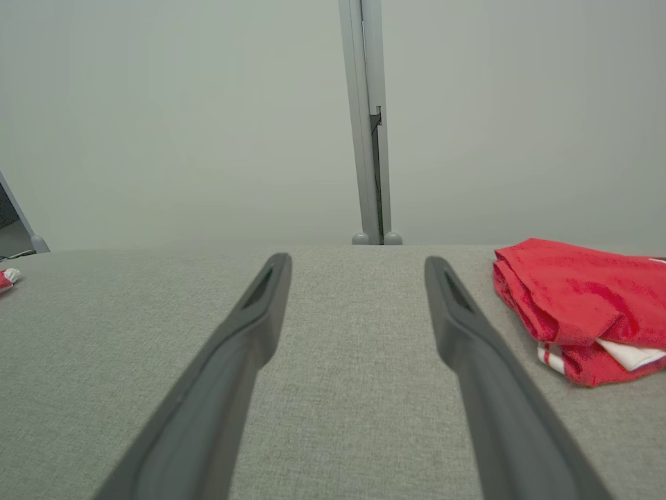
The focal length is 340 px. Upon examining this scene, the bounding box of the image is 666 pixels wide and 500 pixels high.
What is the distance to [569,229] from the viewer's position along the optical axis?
2.035 feet

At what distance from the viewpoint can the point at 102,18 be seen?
66.2cm

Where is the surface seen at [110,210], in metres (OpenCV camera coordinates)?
(-0.568, -0.101, 0.904)

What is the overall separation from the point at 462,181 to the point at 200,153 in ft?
1.81

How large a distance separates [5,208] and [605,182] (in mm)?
2554

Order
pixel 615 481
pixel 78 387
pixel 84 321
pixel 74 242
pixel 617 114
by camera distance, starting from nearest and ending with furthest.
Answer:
pixel 615 481 → pixel 78 387 → pixel 84 321 → pixel 617 114 → pixel 74 242

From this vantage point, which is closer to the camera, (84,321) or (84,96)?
(84,321)

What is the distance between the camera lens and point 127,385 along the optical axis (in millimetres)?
276

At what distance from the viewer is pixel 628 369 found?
0.21 m

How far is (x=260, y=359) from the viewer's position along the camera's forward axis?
83mm

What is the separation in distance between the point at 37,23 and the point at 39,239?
0.60 meters

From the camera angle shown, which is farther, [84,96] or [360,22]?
[84,96]

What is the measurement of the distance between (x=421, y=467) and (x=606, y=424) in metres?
0.12

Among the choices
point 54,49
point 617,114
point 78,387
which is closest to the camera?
point 78,387

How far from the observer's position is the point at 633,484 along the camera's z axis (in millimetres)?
162

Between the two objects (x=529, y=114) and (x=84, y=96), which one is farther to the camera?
(x=84, y=96)

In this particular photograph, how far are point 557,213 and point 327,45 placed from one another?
526 mm

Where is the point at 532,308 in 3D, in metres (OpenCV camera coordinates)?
(0.155, 0.046, 0.251)

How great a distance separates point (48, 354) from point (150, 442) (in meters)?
0.36

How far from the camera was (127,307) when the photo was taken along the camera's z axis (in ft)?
1.23

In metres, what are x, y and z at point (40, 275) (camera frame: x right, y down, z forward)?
(-0.411, 0.036, 0.497)

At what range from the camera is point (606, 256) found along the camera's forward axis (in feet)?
0.96

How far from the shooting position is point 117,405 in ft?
0.85
